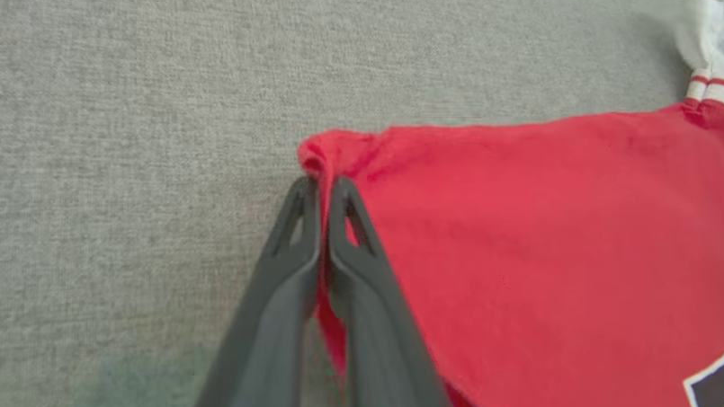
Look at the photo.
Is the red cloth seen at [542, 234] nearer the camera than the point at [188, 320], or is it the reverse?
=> The point at [188, 320]
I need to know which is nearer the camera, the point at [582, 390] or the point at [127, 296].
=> The point at [127, 296]
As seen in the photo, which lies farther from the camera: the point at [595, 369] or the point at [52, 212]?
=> The point at [595, 369]
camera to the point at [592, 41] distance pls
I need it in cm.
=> 25 cm
